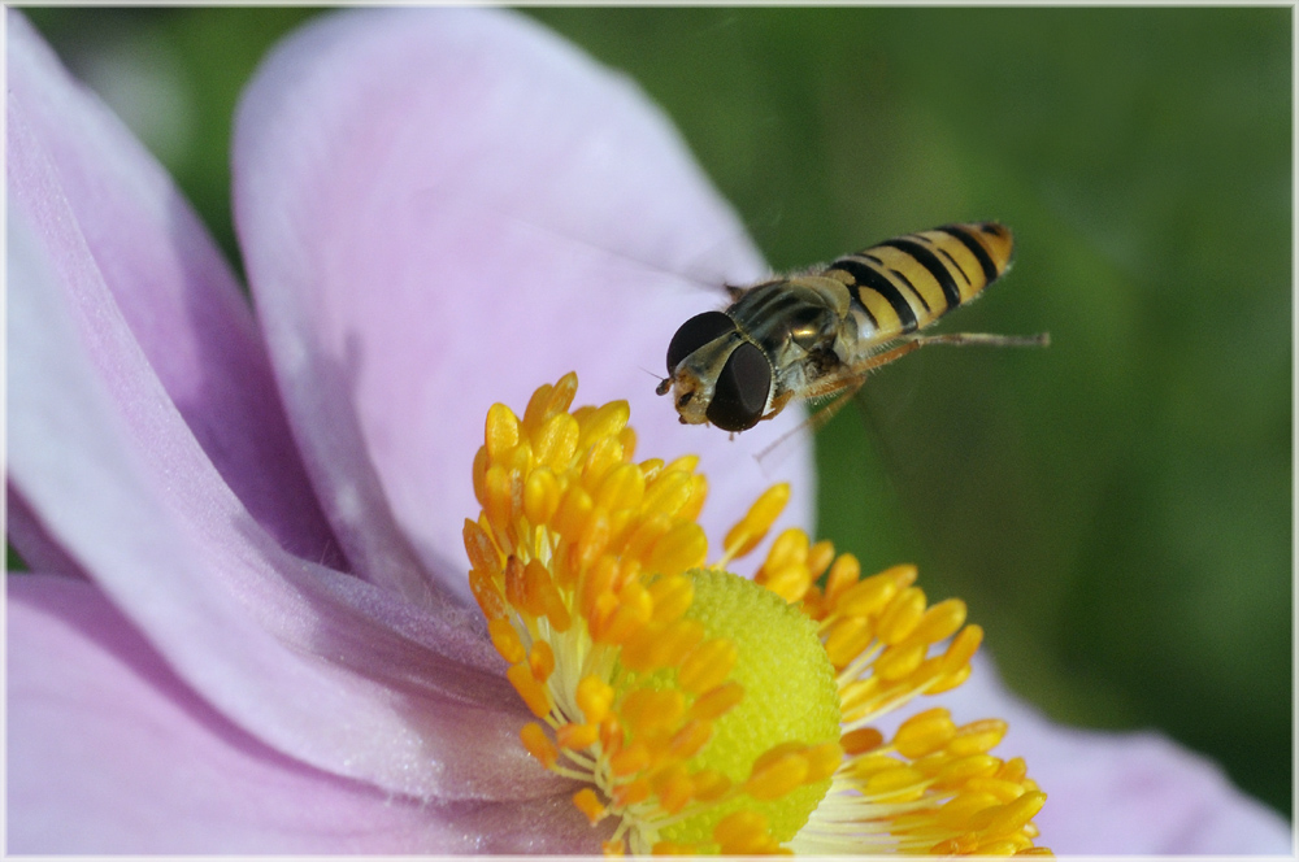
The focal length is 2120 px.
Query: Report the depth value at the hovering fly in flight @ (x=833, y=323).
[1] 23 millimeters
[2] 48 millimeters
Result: 2
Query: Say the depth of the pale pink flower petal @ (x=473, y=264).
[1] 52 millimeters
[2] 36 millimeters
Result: 1
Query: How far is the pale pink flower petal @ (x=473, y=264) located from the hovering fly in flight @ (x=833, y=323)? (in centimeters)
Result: 1.0 centimeters
